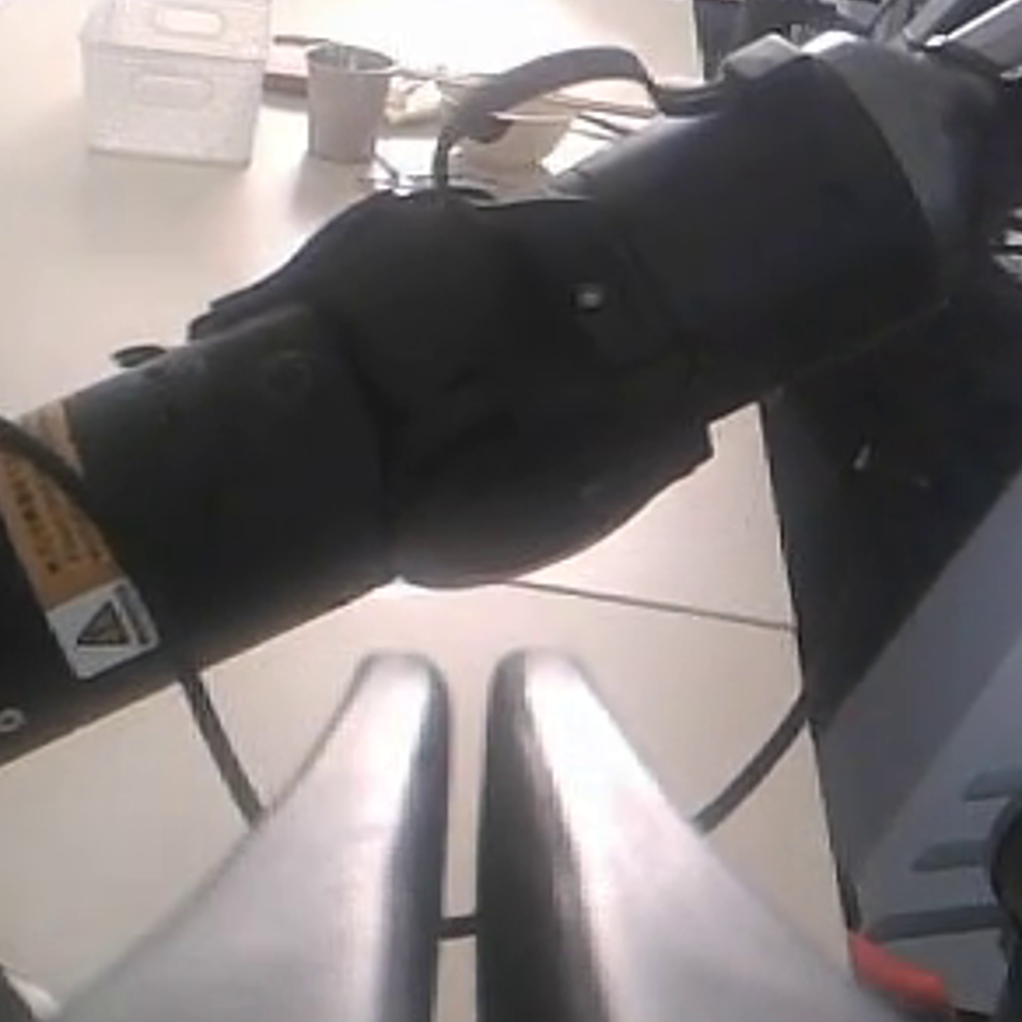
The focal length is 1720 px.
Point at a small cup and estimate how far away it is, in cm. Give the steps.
Position in the image: (348, 103)
Edge pixels: (338, 164), (352, 46)
Apparent span = sqrt((352 - 338)**2 + (164 - 46)**2) = 119 px
Real span ~ 8.9 cm
Distance from the camera = focal length * real span / apparent span = 1720 * 8.9 / 119 = 128.6 cm
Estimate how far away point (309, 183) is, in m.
1.229
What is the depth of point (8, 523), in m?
0.334
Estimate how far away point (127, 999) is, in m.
0.072
